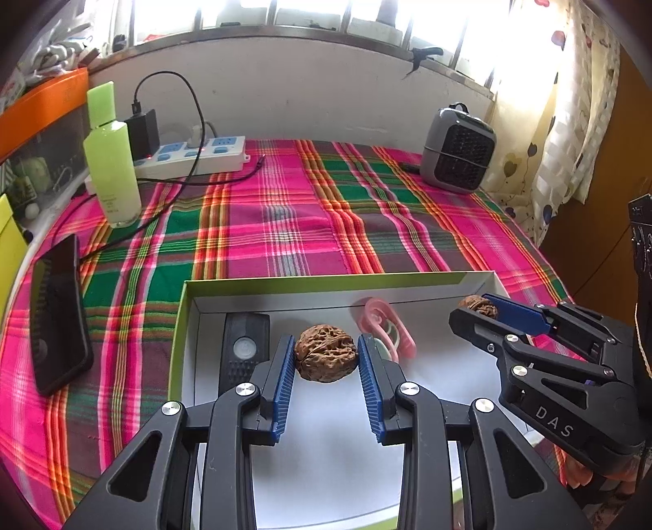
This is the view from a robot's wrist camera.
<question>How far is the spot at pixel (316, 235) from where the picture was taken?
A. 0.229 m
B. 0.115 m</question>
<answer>A.</answer>
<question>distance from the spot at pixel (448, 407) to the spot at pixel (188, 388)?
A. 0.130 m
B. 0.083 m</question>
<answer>A.</answer>
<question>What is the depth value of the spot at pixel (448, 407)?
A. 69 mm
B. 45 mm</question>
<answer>A.</answer>
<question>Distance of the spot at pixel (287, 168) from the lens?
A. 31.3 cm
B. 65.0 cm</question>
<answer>A.</answer>
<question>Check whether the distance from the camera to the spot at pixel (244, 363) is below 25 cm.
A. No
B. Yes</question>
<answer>B.</answer>
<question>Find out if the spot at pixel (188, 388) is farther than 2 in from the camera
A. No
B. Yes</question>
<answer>B.</answer>
